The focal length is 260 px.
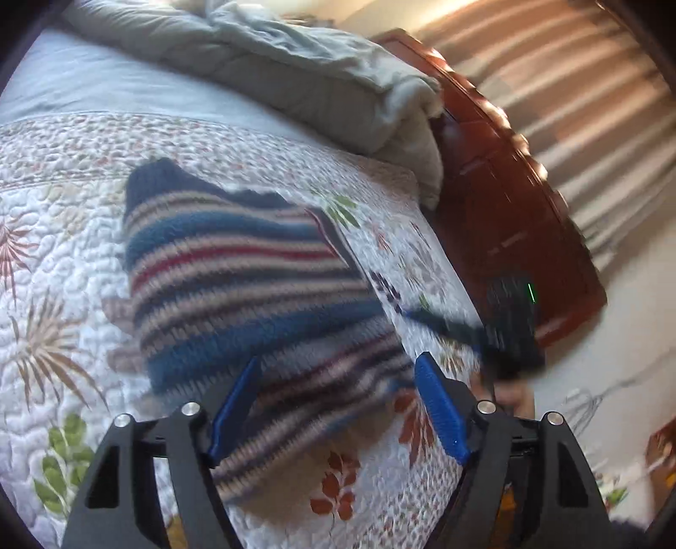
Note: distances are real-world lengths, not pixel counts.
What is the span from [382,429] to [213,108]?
591 mm

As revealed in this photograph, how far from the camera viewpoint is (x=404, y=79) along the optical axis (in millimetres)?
598

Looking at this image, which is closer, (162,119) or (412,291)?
(162,119)

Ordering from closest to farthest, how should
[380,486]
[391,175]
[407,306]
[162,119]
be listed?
[380,486] → [162,119] → [407,306] → [391,175]

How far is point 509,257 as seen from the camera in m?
0.829

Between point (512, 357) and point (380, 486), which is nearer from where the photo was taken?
point (512, 357)

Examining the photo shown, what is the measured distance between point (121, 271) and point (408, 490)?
0.422 meters

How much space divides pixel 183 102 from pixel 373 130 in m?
0.479

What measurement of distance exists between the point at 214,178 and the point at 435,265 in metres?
0.612

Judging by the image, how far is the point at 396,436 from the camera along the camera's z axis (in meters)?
0.284

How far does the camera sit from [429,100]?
2.294 feet

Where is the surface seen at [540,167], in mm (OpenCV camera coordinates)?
(828, -493, 730)

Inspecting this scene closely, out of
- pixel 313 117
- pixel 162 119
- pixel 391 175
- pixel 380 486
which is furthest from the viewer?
pixel 391 175

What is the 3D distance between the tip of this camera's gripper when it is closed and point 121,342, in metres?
0.163

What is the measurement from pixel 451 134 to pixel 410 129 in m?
0.365

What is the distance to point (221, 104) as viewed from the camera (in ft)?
1.249

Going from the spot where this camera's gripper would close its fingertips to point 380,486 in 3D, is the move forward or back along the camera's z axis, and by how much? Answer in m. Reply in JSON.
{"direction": "forward", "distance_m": 0.104}

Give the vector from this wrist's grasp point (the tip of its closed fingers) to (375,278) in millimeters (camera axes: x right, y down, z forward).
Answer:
(64, -50, 306)

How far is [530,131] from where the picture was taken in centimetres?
69.1

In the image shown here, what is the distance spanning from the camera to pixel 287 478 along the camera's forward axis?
177 mm

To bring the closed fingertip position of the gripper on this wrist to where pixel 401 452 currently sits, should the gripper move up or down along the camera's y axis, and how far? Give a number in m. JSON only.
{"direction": "down", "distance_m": 0.179}

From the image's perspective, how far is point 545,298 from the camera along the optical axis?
0.764 meters

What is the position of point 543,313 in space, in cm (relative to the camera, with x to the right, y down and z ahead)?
(79.7, 9.8, 76.9)

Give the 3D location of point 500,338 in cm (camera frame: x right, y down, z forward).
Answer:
(17.2, 5.4, 23.2)

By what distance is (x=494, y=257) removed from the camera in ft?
2.811

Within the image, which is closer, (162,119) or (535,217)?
(162,119)

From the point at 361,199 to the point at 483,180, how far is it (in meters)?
0.651
